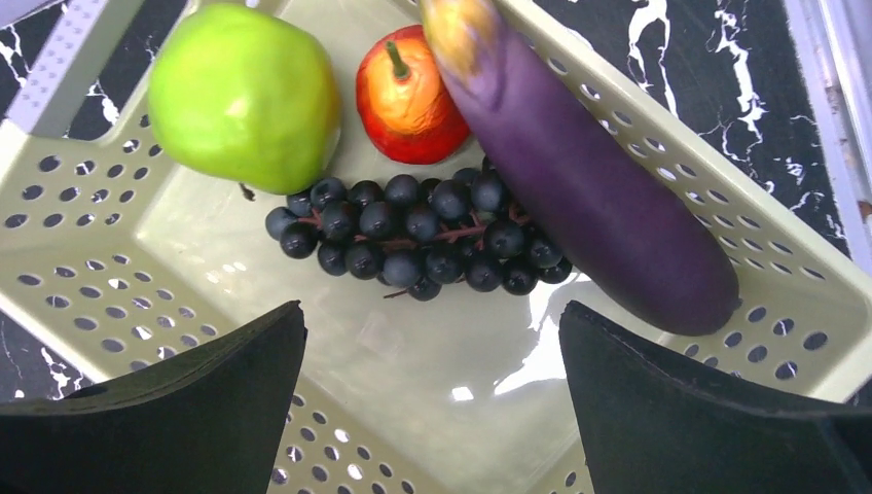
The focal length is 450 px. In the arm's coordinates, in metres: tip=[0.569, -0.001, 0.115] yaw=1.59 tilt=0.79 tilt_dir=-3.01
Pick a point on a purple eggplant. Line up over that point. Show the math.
Purple eggplant: at (622, 226)
Where the gripper would land: (445, 281)
Gap right in the picture ≈ 0.070 m
Gap up in the picture ≈ 0.026 m
Picture right, in the arm's axes = (cos(yaw), sin(yaw)) = (cos(1.59), sin(1.59)) = (-0.019, 1.000)
Picture up, in the arm's axes = (-sin(yaw), cos(yaw)) = (-1.000, -0.019)
Move = gap right × picture right + gap up × picture up = 0.070 × (-0.019, 1.000) + 0.026 × (-1.000, -0.019) = (-0.027, 0.070) m
New position = tip + move = (0.569, -0.001) + (-0.027, 0.070) = (0.542, 0.069) m
Distance to move = √((-0.027)² + 0.070²) = 0.075 m
Lined up before the move (within 0.02 m)? 0.075 ≥ 0.02, so no
